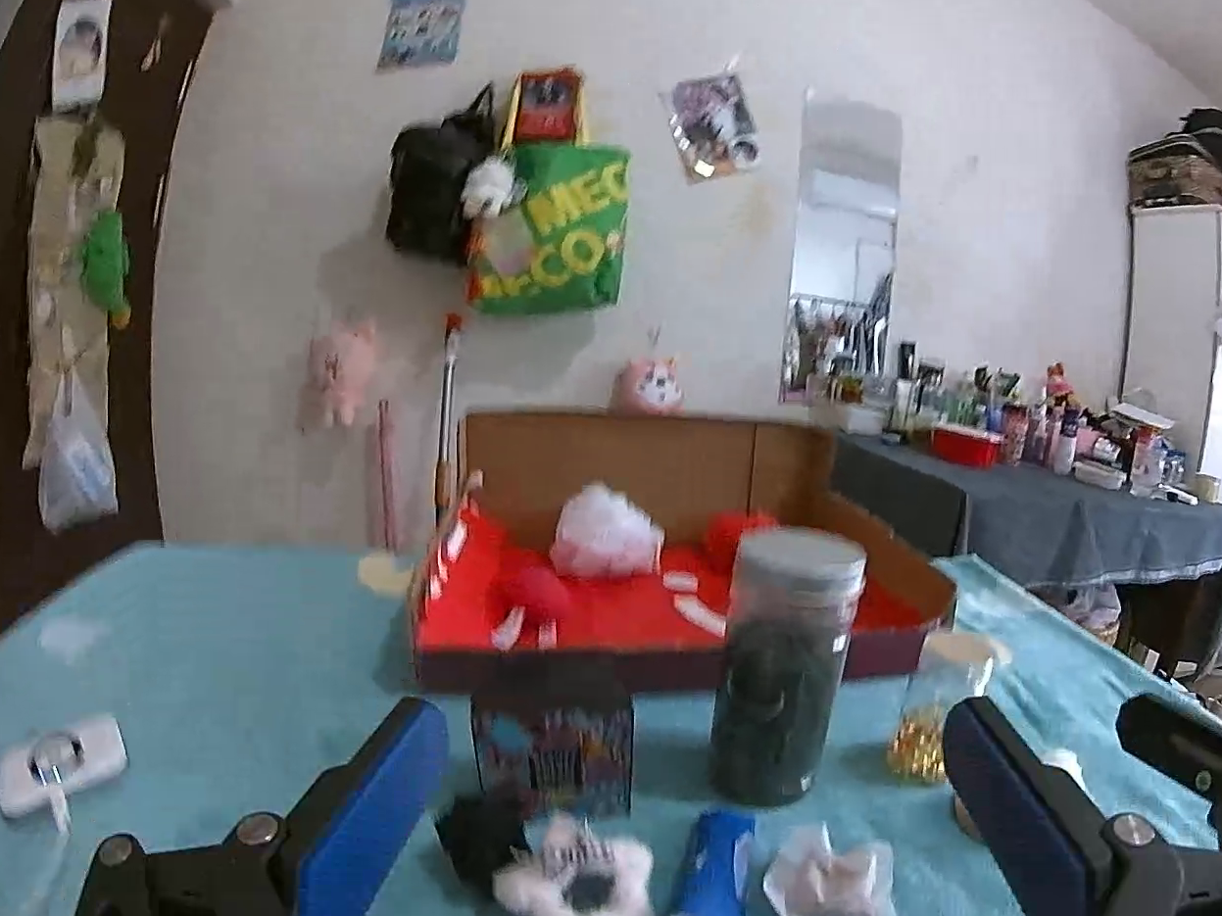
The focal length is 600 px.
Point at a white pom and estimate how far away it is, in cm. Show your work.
Location: (607, 532)
Edge pixels: (557, 523), (661, 549)
Apparent span = √((661 - 557)² + (549 - 523)²) = 107 px
Real span ≈ 9.4 cm
Depth = focal length · real span / apparent span = 600 · 9.4 / 107 = 52.7 cm
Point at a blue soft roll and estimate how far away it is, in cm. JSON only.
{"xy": [712, 880], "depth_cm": 20.7}
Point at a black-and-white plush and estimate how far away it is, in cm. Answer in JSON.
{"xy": [575, 890], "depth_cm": 18.8}
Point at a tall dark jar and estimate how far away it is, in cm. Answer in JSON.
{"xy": [786, 664], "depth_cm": 24.9}
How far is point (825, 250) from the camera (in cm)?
141.4
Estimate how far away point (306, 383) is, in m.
1.242
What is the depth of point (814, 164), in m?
1.336
